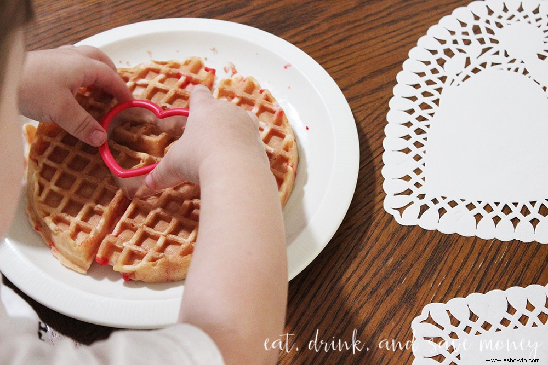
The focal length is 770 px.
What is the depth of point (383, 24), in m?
0.56
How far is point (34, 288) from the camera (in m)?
0.44
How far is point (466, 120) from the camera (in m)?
0.50
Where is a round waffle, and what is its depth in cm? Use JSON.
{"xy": [156, 217], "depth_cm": 47.0}
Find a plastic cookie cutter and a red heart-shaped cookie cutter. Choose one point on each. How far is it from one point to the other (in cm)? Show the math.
Plastic cookie cutter: at (138, 119), depth ≈ 50.3 cm
Red heart-shaped cookie cutter: at (107, 124), depth ≈ 48.7 cm
Difference in the image plane ≈ 1.8 cm
Depth difference = 50.3 - 48.7 = 1.6 cm
Distance = sqrt(difference in the image plane^2 + depth difference^2) = sqrt(1.8^2 + 1.6^2) = 2.4 cm
